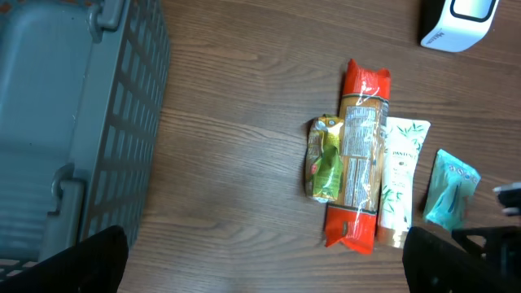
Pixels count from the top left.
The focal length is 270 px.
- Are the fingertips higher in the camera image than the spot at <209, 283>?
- yes
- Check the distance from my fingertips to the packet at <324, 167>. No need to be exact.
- about 310 millimetres
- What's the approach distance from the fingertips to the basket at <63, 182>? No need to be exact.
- about 51 millimetres
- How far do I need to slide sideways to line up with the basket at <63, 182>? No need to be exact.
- 110 millimetres to the left
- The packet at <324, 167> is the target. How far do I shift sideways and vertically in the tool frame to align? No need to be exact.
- 92 millimetres to the right, 127 millimetres down
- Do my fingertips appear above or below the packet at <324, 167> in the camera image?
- below
